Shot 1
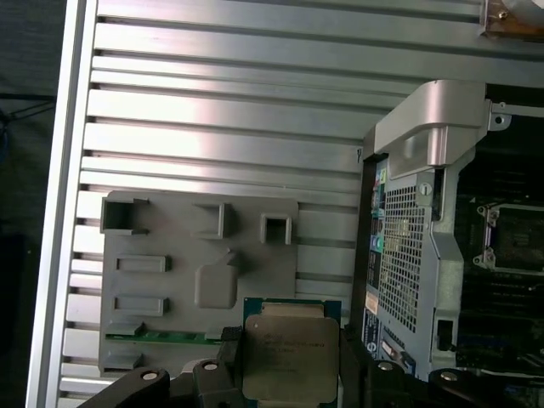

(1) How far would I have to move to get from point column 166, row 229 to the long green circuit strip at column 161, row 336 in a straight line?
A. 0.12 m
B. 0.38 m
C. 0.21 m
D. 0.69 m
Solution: A.
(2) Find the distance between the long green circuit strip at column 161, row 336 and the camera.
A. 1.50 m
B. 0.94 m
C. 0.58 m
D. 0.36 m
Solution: D.
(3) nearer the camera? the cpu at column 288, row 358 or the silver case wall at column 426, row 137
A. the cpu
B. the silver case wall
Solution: A.
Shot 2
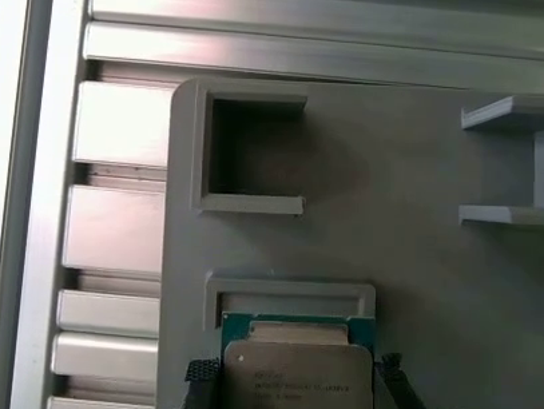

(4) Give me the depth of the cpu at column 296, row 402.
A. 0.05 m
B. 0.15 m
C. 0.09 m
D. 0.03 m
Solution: B.
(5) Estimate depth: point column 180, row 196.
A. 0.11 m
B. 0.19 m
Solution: B.
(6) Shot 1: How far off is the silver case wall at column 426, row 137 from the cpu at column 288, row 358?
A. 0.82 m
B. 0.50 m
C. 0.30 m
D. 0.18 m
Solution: D.
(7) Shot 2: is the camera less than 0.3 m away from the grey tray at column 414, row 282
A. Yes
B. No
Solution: A.
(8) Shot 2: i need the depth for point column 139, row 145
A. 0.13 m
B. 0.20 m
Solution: B.
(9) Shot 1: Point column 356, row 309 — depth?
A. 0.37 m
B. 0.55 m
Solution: A.
